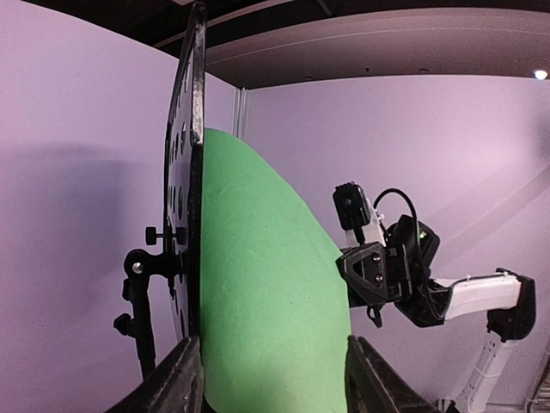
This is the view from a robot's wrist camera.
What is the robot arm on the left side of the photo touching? The arm is on the right, touching the green sheet.
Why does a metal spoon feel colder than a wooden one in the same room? Metal conducts heat away from your hand faster than wood does.
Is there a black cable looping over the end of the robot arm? Yes, a black cable arches over the end of the arm.
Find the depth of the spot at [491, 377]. Roughly 394 millimeters.
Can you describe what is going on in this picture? A white and black robot arm reaches toward the edge of a large green sheet beside an upright black panel, with two dark gripper fingers at the bottom of the view and pale purple walls behind.
